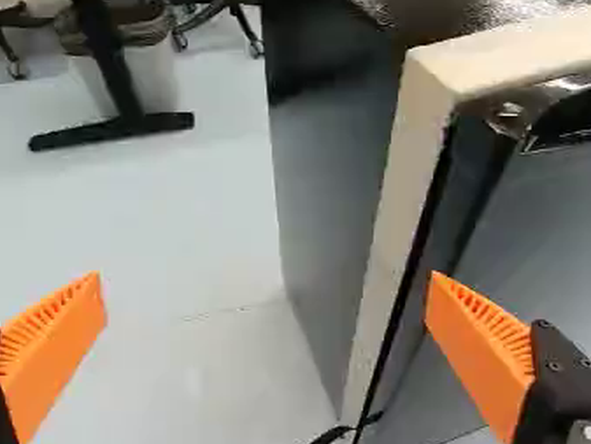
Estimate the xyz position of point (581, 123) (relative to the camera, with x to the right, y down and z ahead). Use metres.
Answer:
(0.143, -0.050, 0.215)

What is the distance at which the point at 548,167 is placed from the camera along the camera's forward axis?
0.731ft

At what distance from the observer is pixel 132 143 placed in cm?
131.9

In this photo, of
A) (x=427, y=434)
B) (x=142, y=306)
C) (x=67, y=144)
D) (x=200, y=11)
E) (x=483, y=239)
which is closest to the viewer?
(x=483, y=239)

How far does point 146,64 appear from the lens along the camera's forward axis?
1.23 meters

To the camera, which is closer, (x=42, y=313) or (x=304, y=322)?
(x=42, y=313)

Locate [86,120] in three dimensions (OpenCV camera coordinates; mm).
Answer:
(-726, -353, 1386)

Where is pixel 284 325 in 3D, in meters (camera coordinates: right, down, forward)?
(-0.025, 0.225, 0.940)

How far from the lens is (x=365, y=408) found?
1.994ft

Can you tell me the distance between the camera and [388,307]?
398 millimetres

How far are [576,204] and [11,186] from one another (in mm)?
1378

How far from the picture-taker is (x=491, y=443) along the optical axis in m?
0.81

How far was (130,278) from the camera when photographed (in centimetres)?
100.5

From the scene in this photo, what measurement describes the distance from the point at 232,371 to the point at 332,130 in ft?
2.11

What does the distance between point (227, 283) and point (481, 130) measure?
33.58 inches

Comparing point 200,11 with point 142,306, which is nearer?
point 142,306

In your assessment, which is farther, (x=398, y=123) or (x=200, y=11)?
(x=200, y=11)

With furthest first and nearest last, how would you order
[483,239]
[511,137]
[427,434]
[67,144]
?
[67,144], [427,434], [483,239], [511,137]

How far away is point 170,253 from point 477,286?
2.843 feet

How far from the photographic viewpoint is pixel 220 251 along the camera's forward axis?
3.471 ft

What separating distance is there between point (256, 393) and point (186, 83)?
116.0cm

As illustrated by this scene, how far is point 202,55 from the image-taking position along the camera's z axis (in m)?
1.66

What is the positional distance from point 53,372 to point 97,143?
134.6 centimetres
